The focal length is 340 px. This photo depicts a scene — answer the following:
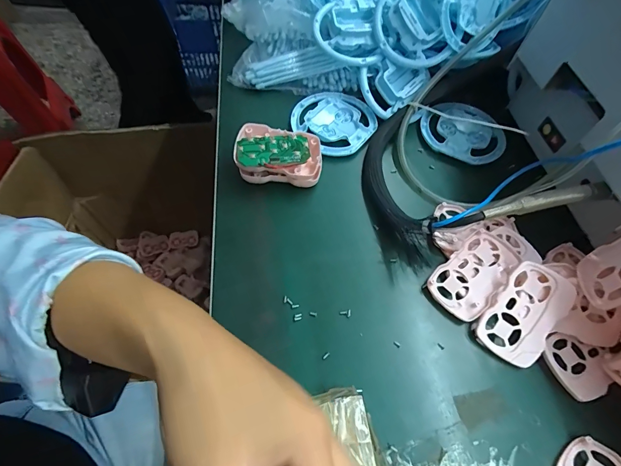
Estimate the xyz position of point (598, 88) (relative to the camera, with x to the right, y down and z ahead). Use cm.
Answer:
(24.6, -12.3, 29.0)

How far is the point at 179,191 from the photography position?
0.949 m

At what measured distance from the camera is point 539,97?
1.295 ft

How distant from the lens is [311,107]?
0.443 metres

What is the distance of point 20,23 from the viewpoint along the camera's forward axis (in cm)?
126.9

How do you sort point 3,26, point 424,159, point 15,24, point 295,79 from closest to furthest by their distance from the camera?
point 424,159 → point 295,79 → point 3,26 → point 15,24

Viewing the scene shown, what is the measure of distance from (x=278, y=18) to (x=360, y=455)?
1.720 feet

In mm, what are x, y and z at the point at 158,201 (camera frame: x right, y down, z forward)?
(-428, -90, 966)

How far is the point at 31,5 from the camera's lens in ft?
4.037

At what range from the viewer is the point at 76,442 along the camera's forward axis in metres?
0.322

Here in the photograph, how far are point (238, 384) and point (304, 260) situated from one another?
198 mm

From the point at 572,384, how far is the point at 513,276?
9.9 centimetres

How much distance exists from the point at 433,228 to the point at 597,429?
20.4cm

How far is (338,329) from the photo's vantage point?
0.308 metres

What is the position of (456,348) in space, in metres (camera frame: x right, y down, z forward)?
(0.133, 0.105, 0.310)

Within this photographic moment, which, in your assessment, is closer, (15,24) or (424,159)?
(424,159)

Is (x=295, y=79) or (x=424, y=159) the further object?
(x=295, y=79)

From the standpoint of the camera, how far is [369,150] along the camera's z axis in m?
0.411

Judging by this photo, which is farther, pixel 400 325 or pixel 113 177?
pixel 113 177

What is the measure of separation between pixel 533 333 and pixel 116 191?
37.28 inches

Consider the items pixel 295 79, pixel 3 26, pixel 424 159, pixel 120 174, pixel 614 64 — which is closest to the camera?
pixel 614 64

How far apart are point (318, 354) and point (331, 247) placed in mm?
106

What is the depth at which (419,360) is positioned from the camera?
0.300 m
